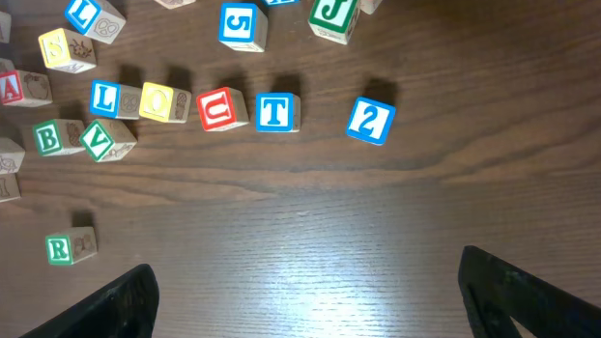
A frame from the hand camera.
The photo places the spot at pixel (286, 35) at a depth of 26.9 centimeters.
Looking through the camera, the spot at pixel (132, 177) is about 31.6 centimeters away.
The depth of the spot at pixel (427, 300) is 26.8 centimeters.
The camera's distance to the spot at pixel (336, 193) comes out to 27.5 centimeters.
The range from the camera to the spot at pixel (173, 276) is 31.8 centimeters.
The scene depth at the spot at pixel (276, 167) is 28.3 centimeters.
